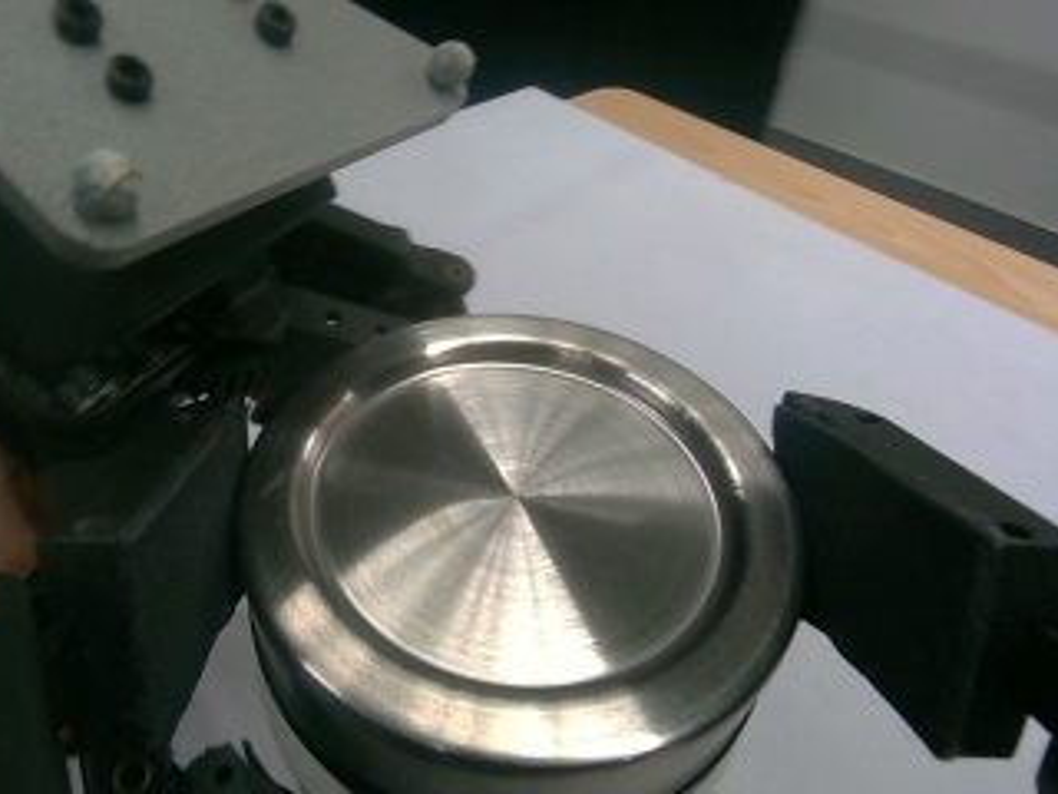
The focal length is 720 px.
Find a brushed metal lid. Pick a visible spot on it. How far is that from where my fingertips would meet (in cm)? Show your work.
Where the fingertips would meet: at (501, 438), depth ≈ 11.2 cm
Brushed metal lid: at (520, 534), depth ≈ 8.4 cm
Forward = object depth - fingertip depth = 8.4 - 11.2 = -2.8 cm
Right of the fingertips ≈ 0.0 cm
Down from the fingertips ≈ 1.0 cm
Total distance = √(forward² + right² + down²) = √((-2.8)² + 0.0² + 1.0²) = 3.0 cm
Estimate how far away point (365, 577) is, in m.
0.08
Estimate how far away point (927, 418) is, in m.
0.32
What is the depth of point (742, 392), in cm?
33.4
